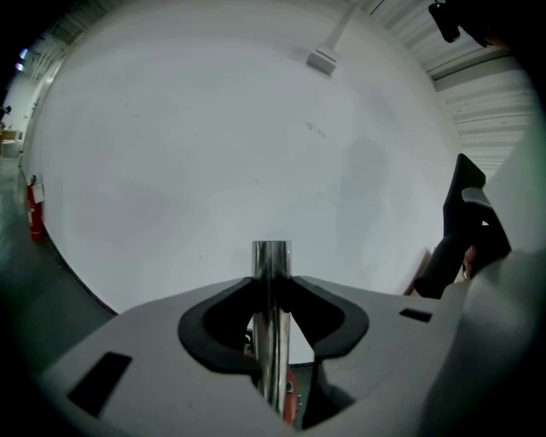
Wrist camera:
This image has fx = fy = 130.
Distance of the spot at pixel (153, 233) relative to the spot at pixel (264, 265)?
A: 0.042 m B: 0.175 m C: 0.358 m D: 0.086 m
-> C: 0.358 m
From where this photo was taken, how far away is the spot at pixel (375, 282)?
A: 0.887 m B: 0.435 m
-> B: 0.435 m
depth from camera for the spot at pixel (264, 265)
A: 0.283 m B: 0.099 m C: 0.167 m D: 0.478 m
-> B: 0.099 m
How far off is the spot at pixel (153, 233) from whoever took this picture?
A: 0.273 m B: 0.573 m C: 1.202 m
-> A: 0.273 m
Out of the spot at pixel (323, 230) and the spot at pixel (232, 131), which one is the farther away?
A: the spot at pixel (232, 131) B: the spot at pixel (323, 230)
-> B: the spot at pixel (323, 230)
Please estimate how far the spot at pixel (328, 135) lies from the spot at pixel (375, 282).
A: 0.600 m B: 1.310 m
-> A: 0.600 m
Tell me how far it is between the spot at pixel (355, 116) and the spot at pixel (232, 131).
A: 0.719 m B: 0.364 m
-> B: 0.364 m
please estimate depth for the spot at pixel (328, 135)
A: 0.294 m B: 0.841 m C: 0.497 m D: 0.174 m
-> A: 0.294 m
